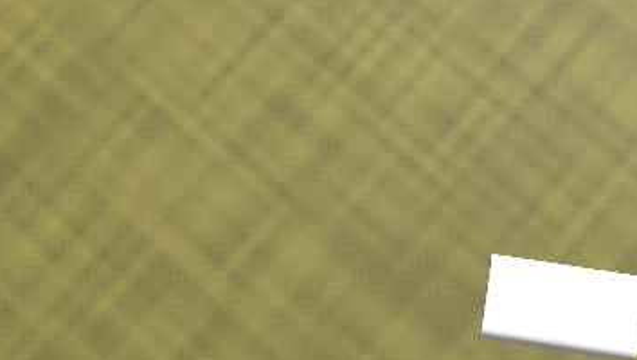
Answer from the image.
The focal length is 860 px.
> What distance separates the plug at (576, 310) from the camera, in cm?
19.5
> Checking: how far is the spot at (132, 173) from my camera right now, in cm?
22.7
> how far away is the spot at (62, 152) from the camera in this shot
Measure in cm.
23.0
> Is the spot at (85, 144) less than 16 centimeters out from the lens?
No.
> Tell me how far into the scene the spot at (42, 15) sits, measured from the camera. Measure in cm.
23.7
